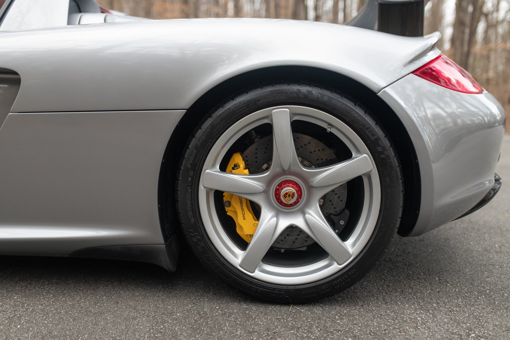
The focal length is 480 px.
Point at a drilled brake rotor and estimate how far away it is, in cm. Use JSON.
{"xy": [307, 159], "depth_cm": 158.1}
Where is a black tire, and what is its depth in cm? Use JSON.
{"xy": [300, 99], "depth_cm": 142.7}
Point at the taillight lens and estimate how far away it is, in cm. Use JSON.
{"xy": [448, 75], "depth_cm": 147.7}
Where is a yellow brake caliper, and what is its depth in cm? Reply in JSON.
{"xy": [239, 202], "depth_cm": 157.9}
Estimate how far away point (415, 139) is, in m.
1.41
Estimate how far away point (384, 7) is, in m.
1.50
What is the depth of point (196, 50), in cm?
142.0
